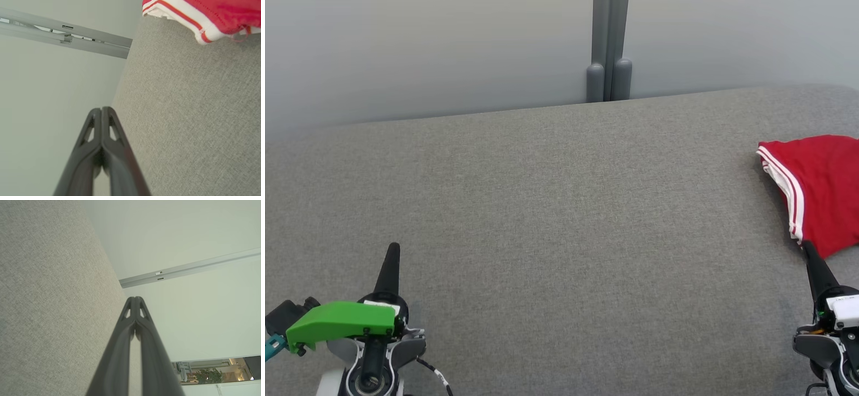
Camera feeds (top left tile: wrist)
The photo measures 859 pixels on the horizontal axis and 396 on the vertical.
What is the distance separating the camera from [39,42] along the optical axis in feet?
2.170

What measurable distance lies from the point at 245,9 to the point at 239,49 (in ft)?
0.142

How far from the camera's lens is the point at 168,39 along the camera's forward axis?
286 mm

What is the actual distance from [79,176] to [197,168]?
6.46 inches

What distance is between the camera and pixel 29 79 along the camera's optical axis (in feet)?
2.333

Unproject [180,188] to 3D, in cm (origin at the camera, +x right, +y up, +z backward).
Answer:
(4.9, -9.0, -22.2)

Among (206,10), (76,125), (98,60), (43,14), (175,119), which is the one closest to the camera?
(206,10)

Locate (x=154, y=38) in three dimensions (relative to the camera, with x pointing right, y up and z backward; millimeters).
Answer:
(35, 88, -324)

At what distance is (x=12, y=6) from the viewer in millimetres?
603

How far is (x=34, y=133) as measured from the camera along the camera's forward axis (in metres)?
0.823

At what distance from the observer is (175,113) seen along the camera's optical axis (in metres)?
0.247

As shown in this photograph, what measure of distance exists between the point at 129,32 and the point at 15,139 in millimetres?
613

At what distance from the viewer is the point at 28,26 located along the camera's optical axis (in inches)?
24.95

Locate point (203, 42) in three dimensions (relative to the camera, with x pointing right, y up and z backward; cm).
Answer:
(5.4, 4.2, -17.1)

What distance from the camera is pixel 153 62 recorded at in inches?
12.38

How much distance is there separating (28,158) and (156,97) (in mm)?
797

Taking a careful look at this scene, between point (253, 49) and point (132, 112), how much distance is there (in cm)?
20.3

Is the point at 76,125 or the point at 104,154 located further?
the point at 76,125

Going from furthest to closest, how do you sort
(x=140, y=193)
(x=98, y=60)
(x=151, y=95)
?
1. (x=98, y=60)
2. (x=151, y=95)
3. (x=140, y=193)

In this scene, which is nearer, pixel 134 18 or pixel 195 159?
pixel 195 159

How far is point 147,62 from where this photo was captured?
0.332 metres

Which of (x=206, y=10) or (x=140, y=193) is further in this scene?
(x=206, y=10)

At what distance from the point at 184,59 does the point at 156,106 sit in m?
0.069
